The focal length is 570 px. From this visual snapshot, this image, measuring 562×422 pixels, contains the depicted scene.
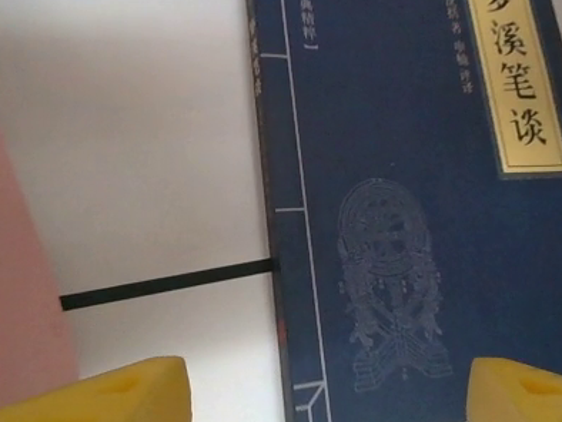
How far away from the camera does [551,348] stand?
0.19 meters

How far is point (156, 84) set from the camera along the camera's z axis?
16.9 centimetres

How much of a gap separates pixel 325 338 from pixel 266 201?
44 millimetres

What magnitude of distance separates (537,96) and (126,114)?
0.15 m

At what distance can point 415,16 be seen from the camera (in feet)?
0.66

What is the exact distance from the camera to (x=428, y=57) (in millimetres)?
198

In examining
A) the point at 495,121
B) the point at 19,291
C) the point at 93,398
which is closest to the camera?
the point at 93,398

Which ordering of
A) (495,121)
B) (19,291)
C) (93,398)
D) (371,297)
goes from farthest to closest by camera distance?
(495,121) → (371,297) → (19,291) → (93,398)

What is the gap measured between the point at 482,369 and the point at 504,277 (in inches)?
4.39

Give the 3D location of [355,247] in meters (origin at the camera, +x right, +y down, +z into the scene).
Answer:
(0.023, 0.011, 0.173)

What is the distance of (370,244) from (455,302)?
0.114 ft

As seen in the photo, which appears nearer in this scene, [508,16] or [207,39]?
[207,39]

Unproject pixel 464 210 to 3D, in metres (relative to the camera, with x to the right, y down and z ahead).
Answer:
(0.062, 0.000, 0.188)

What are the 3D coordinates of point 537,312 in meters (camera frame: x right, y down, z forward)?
(0.088, 0.035, 0.189)

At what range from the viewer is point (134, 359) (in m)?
0.15

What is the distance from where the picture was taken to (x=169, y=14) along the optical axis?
0.17 meters

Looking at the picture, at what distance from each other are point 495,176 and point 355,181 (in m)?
0.06

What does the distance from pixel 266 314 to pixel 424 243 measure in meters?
0.06

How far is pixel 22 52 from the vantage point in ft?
0.52

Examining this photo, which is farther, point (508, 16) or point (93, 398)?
point (508, 16)

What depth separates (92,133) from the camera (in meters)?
0.16

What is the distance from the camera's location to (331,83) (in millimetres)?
182

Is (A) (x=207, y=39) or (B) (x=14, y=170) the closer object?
(B) (x=14, y=170)
